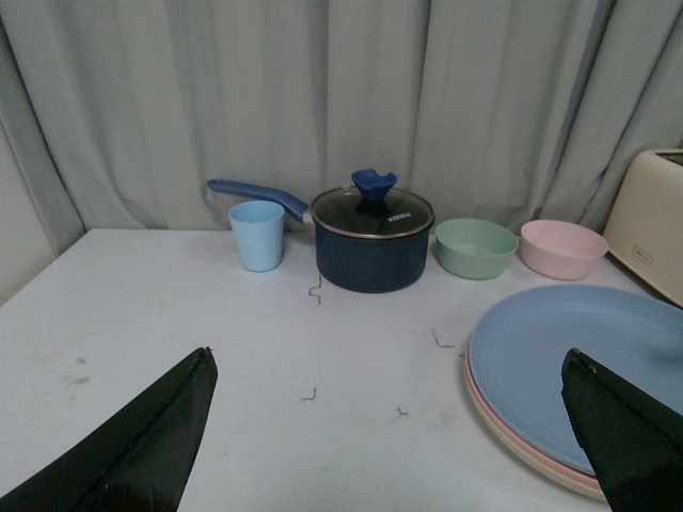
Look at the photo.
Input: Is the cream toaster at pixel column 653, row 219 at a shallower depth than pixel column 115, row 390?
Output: no
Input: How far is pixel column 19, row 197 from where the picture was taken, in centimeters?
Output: 57.4
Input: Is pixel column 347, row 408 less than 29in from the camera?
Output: yes
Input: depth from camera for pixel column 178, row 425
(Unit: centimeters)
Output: 8.2
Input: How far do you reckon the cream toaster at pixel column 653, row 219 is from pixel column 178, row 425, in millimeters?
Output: 666
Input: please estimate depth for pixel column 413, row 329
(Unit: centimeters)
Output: 50.8
